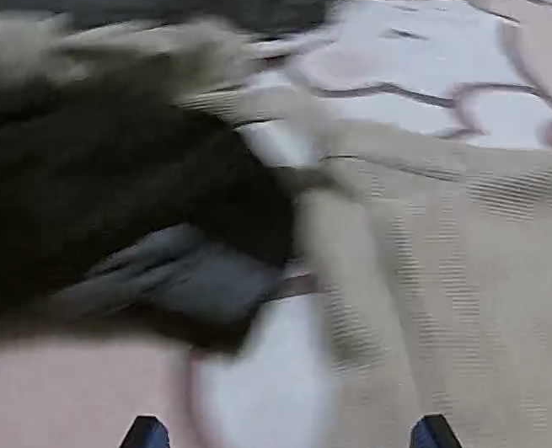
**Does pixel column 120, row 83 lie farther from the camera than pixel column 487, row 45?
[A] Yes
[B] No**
B

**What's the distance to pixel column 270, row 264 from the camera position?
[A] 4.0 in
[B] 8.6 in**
B

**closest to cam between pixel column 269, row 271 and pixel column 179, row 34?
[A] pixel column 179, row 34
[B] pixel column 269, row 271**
B

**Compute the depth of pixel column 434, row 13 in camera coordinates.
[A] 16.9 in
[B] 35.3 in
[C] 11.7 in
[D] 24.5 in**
A

